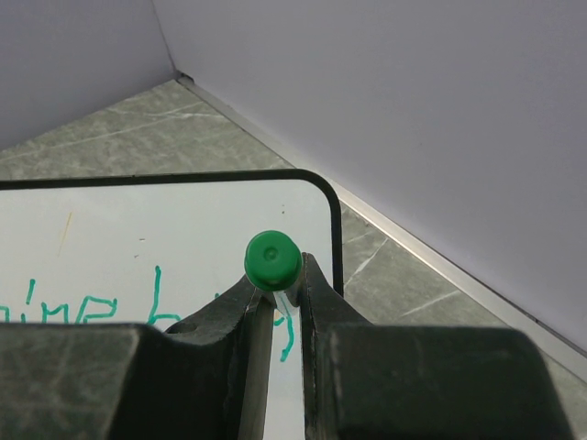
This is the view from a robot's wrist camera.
> For the green marker at column 272, row 259 and the board at column 166, row 230, whose distance to the camera is larger? Use a full sentence.
Between the green marker at column 272, row 259 and the board at column 166, row 230, the more distant from the lens is the board.
> Could you check which is nearer to the camera, the spot at pixel column 79, row 29 or the spot at pixel column 378, row 181? Use a full sentence.
Comparing the spot at pixel column 79, row 29 and the spot at pixel column 378, row 181, the smaller distance from the camera belongs to the spot at pixel column 378, row 181.
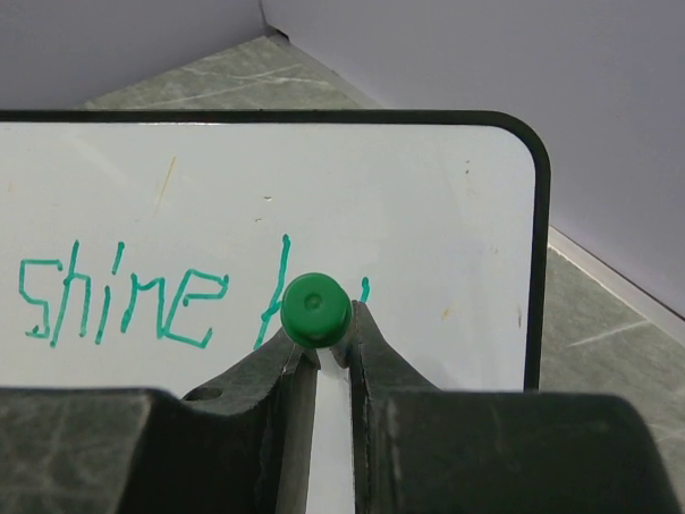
> For the board at column 432, row 204 and the green marker at column 315, row 310, whose distance to the camera is larger? Use a full sentence.
Between the board at column 432, row 204 and the green marker at column 315, row 310, the more distant from the lens is the board.
> Could you check which is nearer to the camera, the spot at pixel column 551, row 15 or the spot at pixel column 36, row 457? Use a full sentence.
Comparing the spot at pixel column 551, row 15 and the spot at pixel column 36, row 457, the smaller distance from the camera belongs to the spot at pixel column 36, row 457.
